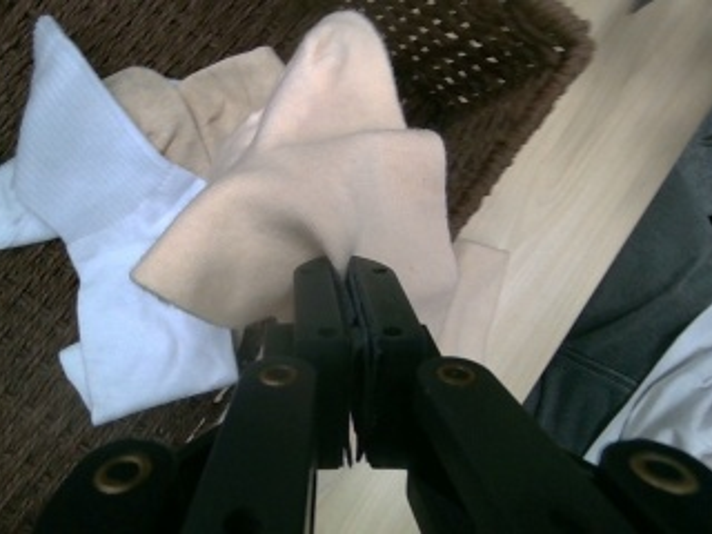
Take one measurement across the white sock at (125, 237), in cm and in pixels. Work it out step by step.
True size ≈ 19.4 cm
Opposite edges: (61, 31), (175, 398)
Size in the image = √((175 - 61)² + (398 - 31)²) = 384 px
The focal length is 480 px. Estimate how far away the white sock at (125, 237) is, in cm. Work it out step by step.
Distance = focal length × true size / size in the image = 480 × 19.4 / 384 = 24.2 cm
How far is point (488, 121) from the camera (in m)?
0.23
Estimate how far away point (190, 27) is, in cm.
28.0
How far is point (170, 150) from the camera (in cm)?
25.2
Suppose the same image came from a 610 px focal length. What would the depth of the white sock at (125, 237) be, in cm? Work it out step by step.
Distance = focal length × true size / size in the image = 610 × 19.4 / 384 = 30.8 cm
